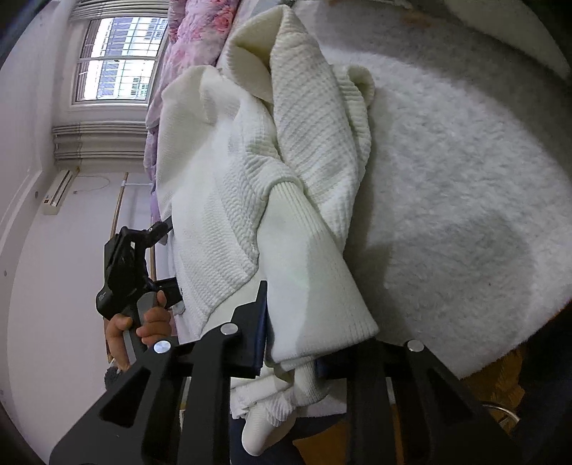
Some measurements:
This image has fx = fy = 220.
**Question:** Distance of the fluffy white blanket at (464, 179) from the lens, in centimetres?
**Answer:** Around 6.5 cm

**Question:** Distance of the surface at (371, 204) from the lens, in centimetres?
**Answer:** Around 10.6 cm

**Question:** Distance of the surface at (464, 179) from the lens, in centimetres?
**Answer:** Around 6.5 cm

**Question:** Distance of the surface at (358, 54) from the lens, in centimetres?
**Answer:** Around 9.6 cm

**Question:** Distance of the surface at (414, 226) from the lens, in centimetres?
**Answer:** Around 8.7 cm

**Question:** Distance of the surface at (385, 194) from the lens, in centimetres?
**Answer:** Around 9.8 cm

